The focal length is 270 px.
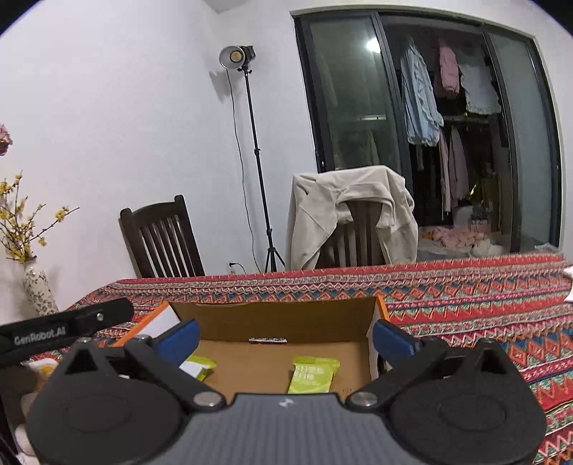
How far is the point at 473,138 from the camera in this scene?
2540 mm

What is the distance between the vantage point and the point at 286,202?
71.20 inches

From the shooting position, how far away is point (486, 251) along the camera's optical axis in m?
2.090

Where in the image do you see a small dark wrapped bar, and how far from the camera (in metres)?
[268,340], 0.379 metres

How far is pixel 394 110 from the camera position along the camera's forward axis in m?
1.594

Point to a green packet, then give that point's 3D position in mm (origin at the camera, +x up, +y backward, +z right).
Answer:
(310,375), at (-128, -271, 26)

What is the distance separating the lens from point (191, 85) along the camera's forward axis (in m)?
1.233

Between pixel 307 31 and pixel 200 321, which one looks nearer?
pixel 200 321

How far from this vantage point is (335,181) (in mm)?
1076

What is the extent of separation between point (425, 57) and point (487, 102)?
82.3cm

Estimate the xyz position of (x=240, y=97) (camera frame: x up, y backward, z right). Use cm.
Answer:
(111.0, -157.4, -31.8)

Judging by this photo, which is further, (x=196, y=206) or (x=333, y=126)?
(x=333, y=126)

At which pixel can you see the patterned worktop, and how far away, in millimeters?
(465, 315), 346 millimeters

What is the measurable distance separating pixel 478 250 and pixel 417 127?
1336 mm

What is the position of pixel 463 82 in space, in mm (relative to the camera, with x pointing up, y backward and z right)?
(1790, -1792, 1792)

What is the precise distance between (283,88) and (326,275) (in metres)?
1.593

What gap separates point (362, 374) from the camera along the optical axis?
28.7cm

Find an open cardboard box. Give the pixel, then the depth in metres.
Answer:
(282, 322), 0.365 metres

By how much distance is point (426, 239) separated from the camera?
9.678ft

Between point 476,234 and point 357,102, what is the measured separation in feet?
7.623

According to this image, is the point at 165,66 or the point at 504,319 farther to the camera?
the point at 165,66
